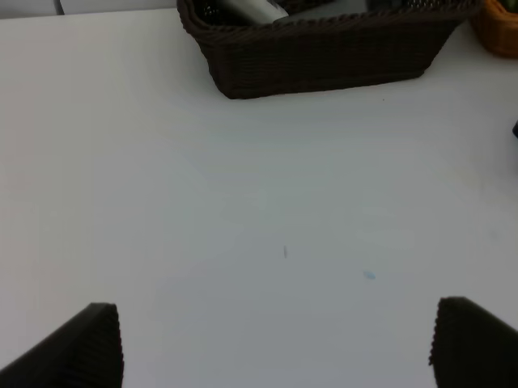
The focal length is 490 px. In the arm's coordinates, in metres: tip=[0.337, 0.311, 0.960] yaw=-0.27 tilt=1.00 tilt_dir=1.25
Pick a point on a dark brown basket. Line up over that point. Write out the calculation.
Dark brown basket: pixel (324, 52)
Going straight down, the gripper lands: below the picture
Gap right in the picture ≈ 0.076 m
Gap up in the picture ≈ 0.357 m
Picture right, in the arm's axes = (cos(yaw), sin(yaw)) = (cos(-0.27), sin(-0.27)) = (0.964, -0.267)
Picture up, in the arm's axes = (-sin(yaw), cos(yaw)) = (0.267, 0.964)
Move = gap right · picture right + gap up · picture up = 0.076 · (0.964, -0.267) + 0.357 · (0.267, 0.964) = (0.169, 0.324) m
Goal = tip + move = (0.337, 0.311) + (0.169, 0.324) = (0.506, 0.635) m
Length of the move = √(0.169² + 0.324²) = 0.365 m
Lined up to begin with (within 0.02 m)? 0.365 ≥ 0.02, so no
